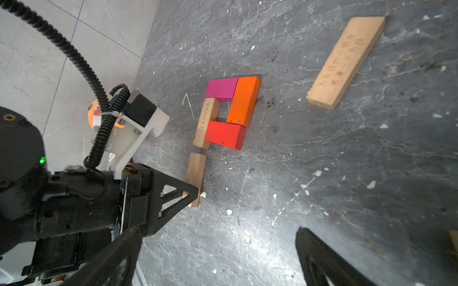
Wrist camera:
Is the orange block at column 247, row 88 rightward of where the gripper currently is?
=> Yes.
Closer to the jaws, the magenta block at column 221, row 87 or is it the red block at column 226, row 134?
=> The red block.
How much up-down offset separates the orange block at column 247, row 88 from the TCP's approach line in the tool frame (centimetres)? A rough figure will do. Don't use digits.
=> Up by five centimetres.
